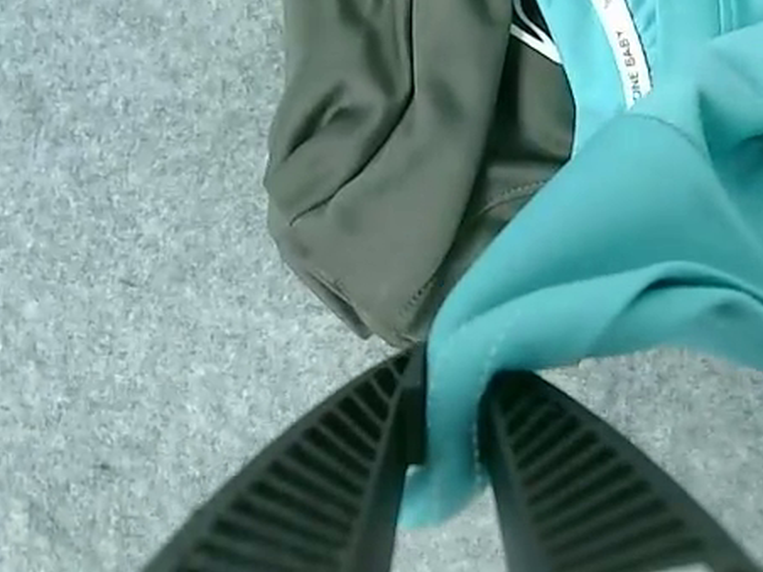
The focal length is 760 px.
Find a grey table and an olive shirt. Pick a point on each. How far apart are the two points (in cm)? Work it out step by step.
Grey table: at (110, 250), depth: about 33.8 cm
Olive shirt: at (397, 100), depth: about 25.4 cm
Difference across the image: about 14.7 cm
Depth difference = 33.8 - 25.4 = 8.4 cm
Straight-line distance = sqrt(difference across the image^2 + depth difference^2) = sqrt(14.7^2 + 8.4^2) = 16.9 cm
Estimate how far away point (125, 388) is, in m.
0.334
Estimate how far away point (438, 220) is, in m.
0.250
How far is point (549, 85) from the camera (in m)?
0.259
